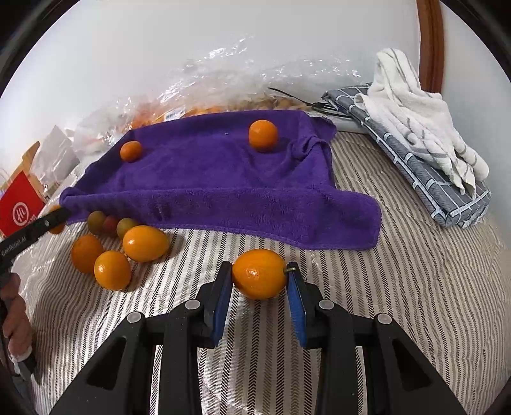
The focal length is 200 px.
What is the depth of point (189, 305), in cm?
7.1
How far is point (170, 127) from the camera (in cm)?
30.0
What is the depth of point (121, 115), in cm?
33.7
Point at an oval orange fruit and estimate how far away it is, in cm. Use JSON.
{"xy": [258, 274], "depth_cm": 10.1}
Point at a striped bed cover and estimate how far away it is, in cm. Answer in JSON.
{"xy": [399, 271], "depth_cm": 12.4}
